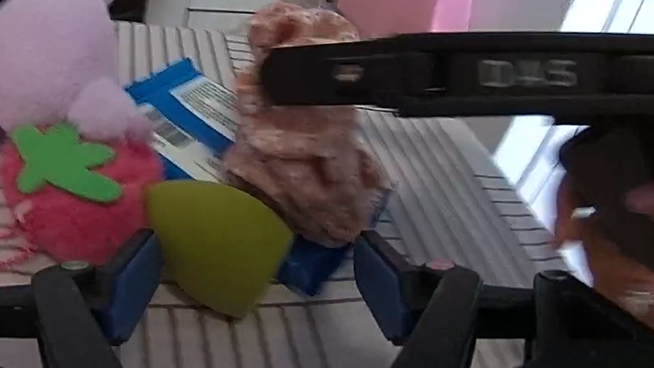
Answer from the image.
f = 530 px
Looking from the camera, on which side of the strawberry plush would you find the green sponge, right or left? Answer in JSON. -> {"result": "right"}
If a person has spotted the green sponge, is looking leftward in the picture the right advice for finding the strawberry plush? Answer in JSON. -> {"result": "yes"}
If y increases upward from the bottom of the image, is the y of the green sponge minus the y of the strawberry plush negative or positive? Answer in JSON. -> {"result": "negative"}
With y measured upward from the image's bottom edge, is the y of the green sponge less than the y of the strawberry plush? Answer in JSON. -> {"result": "yes"}
